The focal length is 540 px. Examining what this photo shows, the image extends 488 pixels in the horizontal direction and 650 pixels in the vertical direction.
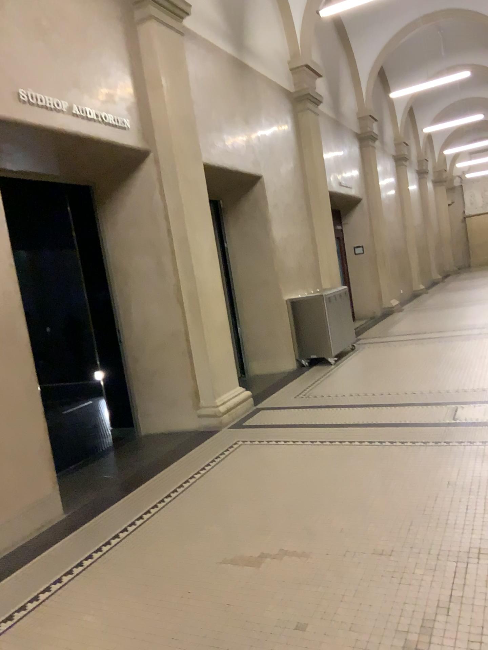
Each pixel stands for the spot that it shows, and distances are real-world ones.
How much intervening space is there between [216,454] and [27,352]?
1729mm

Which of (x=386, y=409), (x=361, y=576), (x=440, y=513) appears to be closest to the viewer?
(x=361, y=576)

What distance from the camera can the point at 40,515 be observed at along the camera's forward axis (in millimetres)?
3543

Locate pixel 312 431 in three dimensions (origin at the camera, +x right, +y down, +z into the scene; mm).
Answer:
(602, 981, 4668)

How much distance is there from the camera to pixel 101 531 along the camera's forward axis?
3.36 metres

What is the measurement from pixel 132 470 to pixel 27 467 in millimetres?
1067

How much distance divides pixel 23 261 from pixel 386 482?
324cm

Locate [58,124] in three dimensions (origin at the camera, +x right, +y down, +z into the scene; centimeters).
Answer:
(-138, -145, 405)

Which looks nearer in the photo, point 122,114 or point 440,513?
point 440,513

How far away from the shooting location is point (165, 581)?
8.75ft

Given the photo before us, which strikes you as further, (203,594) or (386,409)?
(386,409)

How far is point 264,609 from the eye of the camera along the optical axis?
7.61 feet

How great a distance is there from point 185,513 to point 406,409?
2.25 metres

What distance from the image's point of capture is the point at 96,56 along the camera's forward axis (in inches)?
182

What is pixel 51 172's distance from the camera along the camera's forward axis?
4508mm

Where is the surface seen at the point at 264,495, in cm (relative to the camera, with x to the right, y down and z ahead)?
(14, 115, 351)

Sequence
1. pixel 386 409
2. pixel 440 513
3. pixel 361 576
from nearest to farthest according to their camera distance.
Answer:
pixel 361 576 < pixel 440 513 < pixel 386 409

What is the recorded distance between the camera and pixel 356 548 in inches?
106

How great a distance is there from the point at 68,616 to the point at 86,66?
4004 mm

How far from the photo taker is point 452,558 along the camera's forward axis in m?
2.47

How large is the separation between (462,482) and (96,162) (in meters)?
3.86

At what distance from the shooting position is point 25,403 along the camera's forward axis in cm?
353
